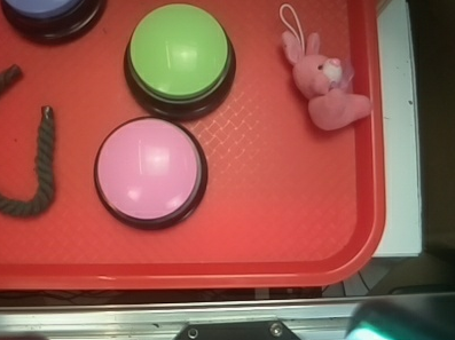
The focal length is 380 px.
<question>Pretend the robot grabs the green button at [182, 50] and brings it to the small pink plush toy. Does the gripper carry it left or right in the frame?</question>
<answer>right</answer>
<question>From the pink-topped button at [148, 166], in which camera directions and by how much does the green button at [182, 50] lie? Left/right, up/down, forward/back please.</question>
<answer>24 millimeters right, 83 millimeters up, 0 millimeters forward</answer>
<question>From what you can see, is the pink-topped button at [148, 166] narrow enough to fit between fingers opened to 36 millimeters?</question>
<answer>no</answer>
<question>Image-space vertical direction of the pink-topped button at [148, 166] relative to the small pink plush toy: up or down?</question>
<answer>down</answer>
